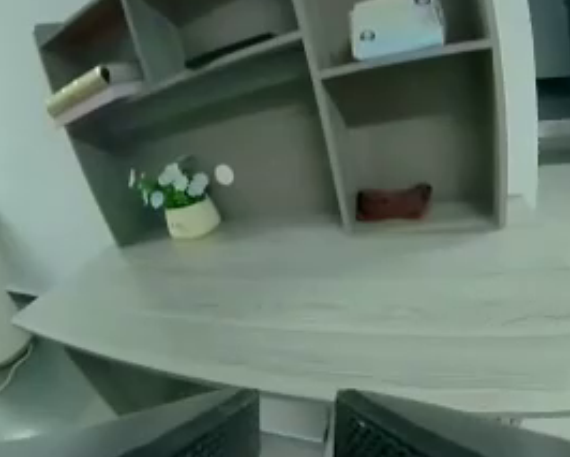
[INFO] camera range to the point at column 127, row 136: 747mm
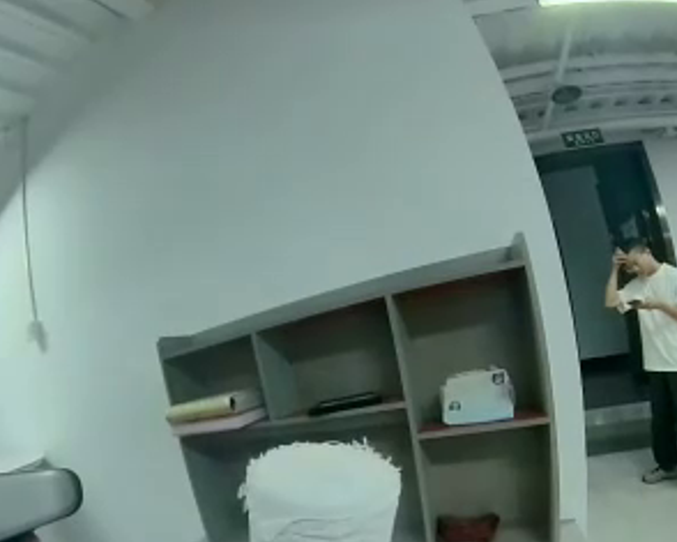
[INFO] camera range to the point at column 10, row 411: 1371mm
